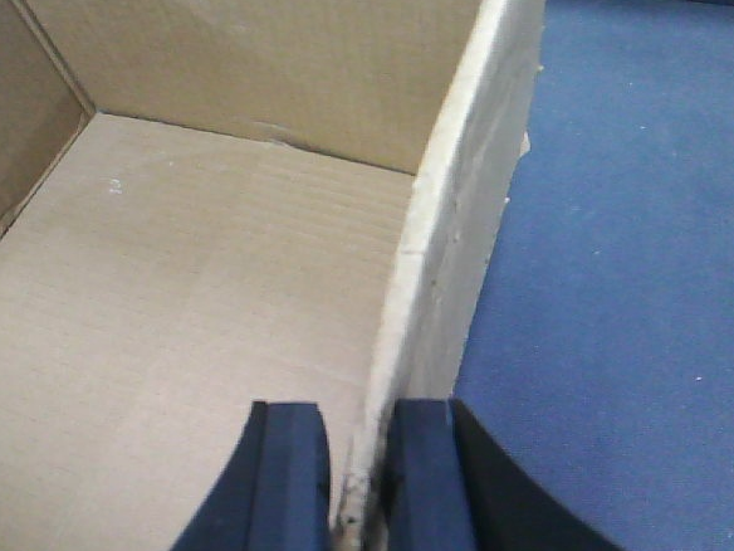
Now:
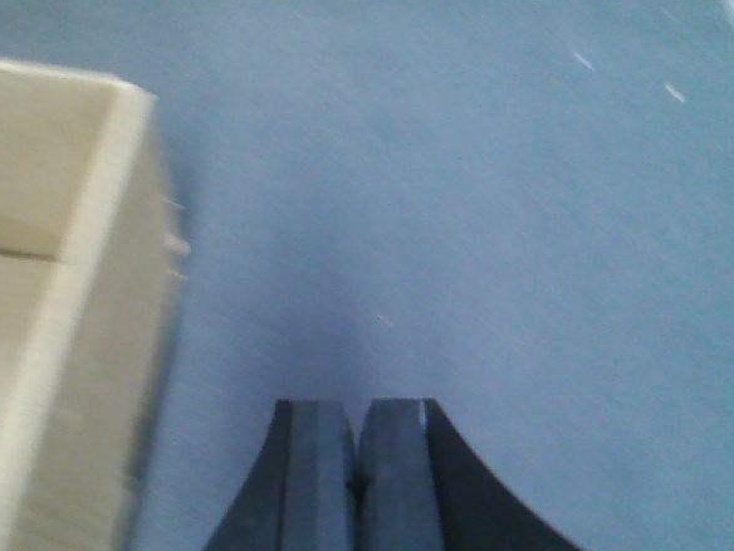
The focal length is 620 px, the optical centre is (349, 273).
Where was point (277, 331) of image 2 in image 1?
[568, 387]
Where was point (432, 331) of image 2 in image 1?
[731, 418]
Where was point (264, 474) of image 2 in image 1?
on the gripper
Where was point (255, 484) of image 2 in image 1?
on the gripper
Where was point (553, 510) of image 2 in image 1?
out of view
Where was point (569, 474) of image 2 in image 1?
out of view
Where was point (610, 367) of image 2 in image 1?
out of view
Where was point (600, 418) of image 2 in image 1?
out of view
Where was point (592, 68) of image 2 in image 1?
out of view
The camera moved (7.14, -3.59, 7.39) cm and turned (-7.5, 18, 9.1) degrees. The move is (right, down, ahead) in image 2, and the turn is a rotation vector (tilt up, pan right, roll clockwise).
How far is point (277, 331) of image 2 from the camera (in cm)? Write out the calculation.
Same point in image 1: (568, 387)
Lens distortion: small
With the camera's turn undone = (568, 387) rotated by (7.5, -18, -9.1) degrees = (372, 282)
Parallax in x = 372 - 277 = 95 px
Pixels from centre = 372 - 349 = 23 px
Depth = (focal length × move right - pixels from centre × move ahead) / parallax = (620 × 7.14 - 23 × 7.39) / 95 = (4426.8 - 169.97) / 95 = 4256.83 / 95 = 44.8 cm
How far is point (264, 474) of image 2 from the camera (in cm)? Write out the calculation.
Same point in image 1: it moves with the camera, so can't triangulate
Estimated depth ≈ 9.1 cm
